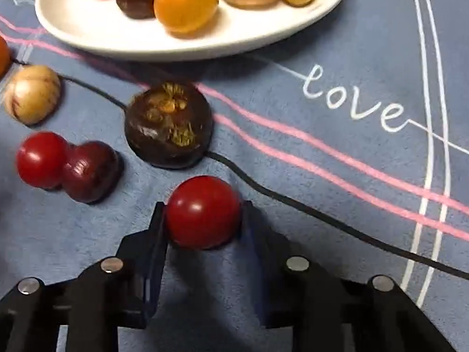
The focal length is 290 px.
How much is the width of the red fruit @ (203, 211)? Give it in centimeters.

That'd be about 2.9 cm.

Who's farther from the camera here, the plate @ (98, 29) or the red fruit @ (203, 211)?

The plate, by depth.

